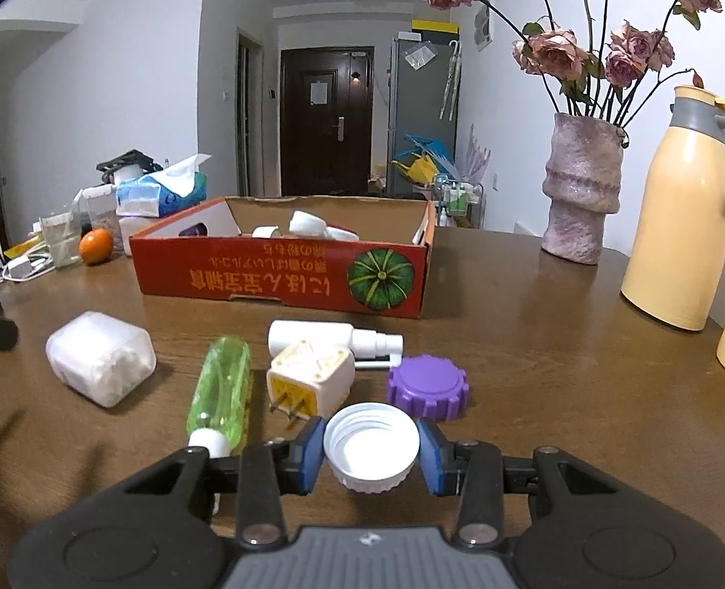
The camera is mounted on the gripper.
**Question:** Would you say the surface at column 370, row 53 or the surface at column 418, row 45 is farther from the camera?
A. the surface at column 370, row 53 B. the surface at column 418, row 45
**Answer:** A

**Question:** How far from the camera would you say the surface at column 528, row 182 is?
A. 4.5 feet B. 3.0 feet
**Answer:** A

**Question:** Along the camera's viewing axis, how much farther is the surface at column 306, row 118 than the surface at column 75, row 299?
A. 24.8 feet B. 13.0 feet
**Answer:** B

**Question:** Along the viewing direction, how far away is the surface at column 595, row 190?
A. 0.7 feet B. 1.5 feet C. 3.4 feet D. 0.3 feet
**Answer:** B

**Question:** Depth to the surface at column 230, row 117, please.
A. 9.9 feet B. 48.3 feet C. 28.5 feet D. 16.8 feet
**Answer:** A

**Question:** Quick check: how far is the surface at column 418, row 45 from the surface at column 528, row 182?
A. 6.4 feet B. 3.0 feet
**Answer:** A

